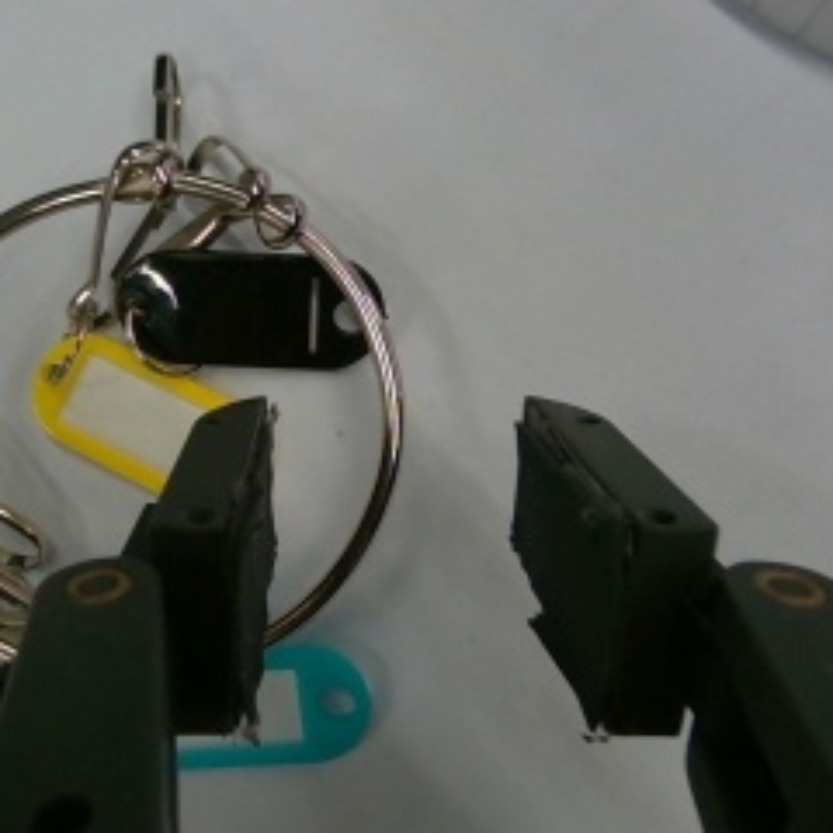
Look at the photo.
**Splitting the image down the middle, would the right piece hold more or less of the black tag at (227, 307) than the left piece?**
Less

**If I add a logo on one half, which half makes it overlap the yellow tag at (119, 411), right or left?**
Left

